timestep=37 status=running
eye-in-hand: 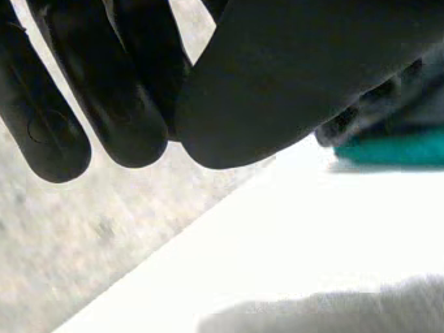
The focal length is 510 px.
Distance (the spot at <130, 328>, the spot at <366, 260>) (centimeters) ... 25.5
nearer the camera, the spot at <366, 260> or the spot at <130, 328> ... spot at <366, 260>
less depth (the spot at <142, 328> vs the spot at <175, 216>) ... spot at <142, 328>
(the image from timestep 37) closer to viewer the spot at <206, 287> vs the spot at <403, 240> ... spot at <403, 240>
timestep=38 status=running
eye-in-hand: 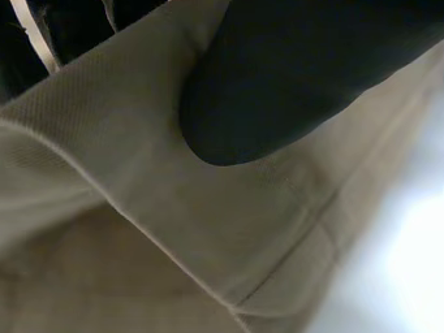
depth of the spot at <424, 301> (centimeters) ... 21.2
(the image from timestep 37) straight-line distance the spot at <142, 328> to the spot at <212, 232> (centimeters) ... 20.9
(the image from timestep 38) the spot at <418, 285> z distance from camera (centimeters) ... 21.7
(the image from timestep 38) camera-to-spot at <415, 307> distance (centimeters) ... 21.1
